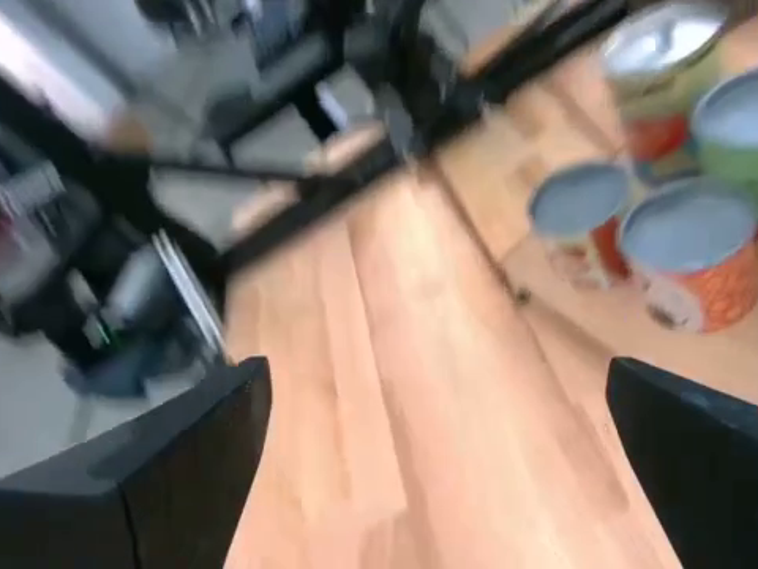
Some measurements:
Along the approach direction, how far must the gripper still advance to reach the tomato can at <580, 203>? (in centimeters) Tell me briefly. About 23.1cm along the axis.
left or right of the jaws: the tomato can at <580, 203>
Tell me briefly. Easy: right.
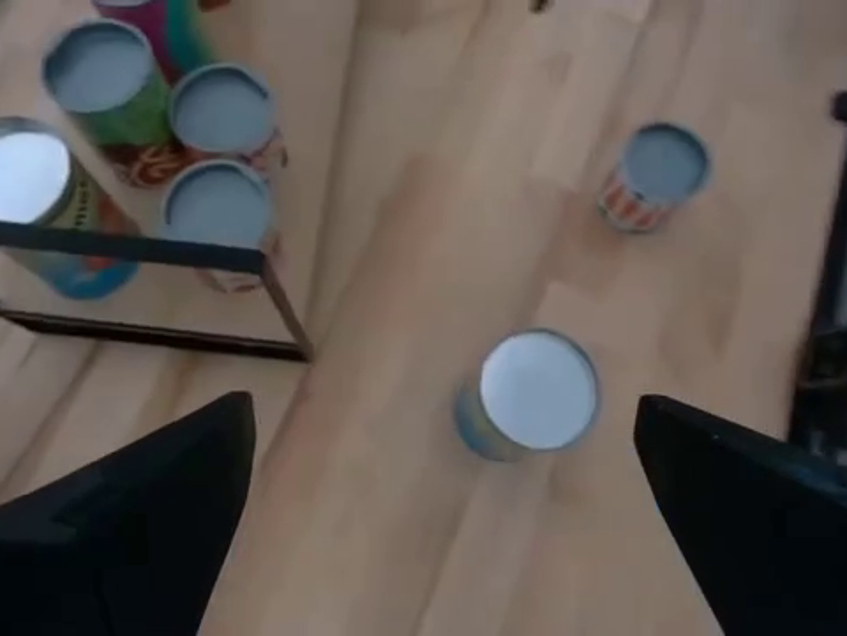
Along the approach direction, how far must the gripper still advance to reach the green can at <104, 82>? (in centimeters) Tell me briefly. About 25.3cm along the axis.
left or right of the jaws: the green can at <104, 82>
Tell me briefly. Easy: left.
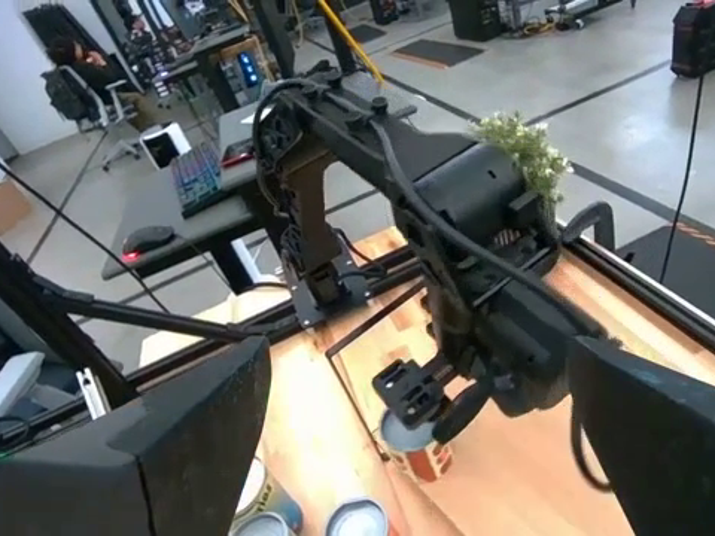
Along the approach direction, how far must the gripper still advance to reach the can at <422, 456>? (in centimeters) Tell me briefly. About 28.5cm along the axis.
